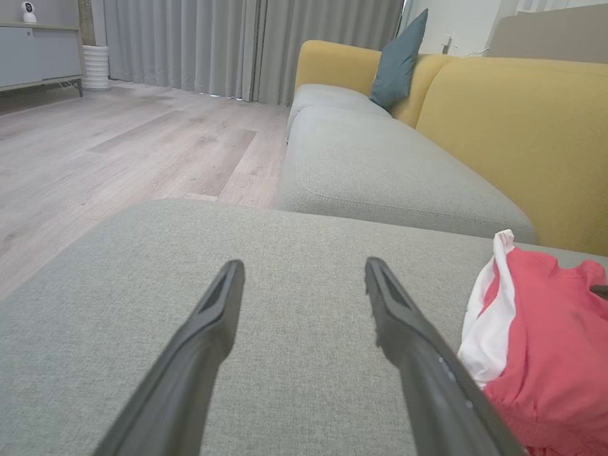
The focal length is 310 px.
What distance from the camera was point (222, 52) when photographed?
3300 millimetres

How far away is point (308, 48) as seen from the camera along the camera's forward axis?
2.622m

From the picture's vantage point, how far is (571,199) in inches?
25.11

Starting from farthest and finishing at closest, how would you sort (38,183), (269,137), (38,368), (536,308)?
1. (269,137)
2. (38,183)
3. (536,308)
4. (38,368)

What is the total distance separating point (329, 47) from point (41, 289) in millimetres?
2806

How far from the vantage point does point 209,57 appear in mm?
3324

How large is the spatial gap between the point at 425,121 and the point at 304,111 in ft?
1.855

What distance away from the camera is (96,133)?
1742 millimetres

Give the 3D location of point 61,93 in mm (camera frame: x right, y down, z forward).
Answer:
(-1974, -1101, 2488)

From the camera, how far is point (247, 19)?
314.9 centimetres

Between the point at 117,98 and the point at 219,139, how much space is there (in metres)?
1.284

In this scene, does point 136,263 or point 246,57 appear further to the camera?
point 246,57

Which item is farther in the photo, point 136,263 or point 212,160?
point 212,160

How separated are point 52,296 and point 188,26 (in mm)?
3741

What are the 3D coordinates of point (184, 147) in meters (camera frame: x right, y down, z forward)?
(-0.680, -0.460, 1.777)

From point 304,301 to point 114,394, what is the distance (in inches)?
6.04

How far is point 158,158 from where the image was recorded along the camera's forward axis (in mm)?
1568

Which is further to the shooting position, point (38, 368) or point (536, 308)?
point (536, 308)

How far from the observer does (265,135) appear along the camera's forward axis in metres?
2.277

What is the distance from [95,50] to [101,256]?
317.6cm

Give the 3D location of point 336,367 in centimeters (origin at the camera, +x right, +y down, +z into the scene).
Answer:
(2.4, 10.1, 22.0)

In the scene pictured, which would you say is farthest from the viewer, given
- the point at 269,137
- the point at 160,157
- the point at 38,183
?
the point at 269,137

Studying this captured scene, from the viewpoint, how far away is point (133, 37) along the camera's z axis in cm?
321.7
